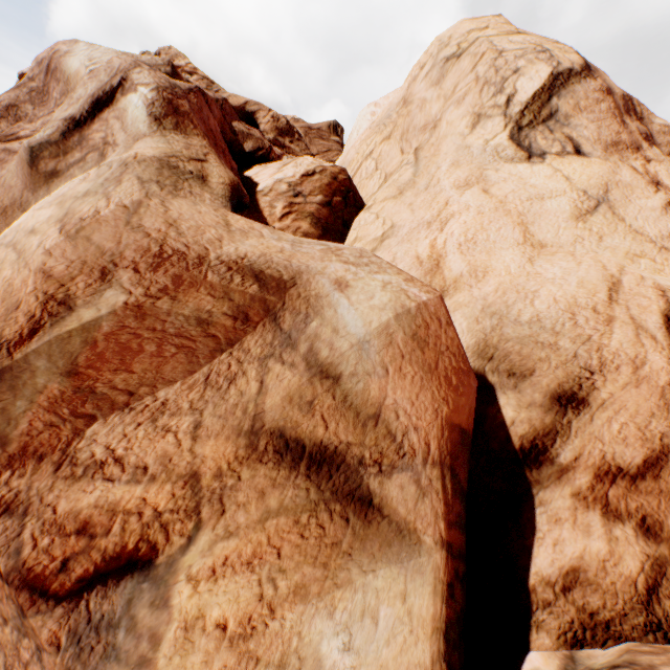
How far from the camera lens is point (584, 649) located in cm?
371

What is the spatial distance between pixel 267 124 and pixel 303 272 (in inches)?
1221

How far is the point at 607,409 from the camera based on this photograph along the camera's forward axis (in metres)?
4.13

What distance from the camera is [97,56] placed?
8.48 m

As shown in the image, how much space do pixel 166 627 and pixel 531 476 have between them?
4.16 meters

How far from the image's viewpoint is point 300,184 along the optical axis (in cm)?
832

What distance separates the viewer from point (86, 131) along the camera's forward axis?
654cm

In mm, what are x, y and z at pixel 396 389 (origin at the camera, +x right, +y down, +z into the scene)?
(662, 594, 3619)

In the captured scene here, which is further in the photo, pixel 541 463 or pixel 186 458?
pixel 541 463

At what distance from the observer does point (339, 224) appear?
8461mm

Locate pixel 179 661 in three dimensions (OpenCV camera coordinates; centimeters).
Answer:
(-133, 280, 288)

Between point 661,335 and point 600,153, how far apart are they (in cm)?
494

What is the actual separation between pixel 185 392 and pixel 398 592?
306 centimetres

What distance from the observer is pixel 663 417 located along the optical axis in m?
4.08

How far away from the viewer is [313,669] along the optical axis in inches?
114

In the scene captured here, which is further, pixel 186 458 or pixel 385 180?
pixel 385 180

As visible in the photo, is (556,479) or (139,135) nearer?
(556,479)

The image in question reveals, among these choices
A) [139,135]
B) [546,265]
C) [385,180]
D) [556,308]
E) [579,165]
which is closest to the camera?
[556,308]

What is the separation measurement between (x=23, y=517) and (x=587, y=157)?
1067cm

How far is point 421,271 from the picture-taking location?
596cm

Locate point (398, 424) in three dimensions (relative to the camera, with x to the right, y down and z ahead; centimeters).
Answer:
(68, 96, 359)

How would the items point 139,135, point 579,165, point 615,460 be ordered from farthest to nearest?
point 579,165, point 139,135, point 615,460

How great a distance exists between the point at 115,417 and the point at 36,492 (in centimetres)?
94
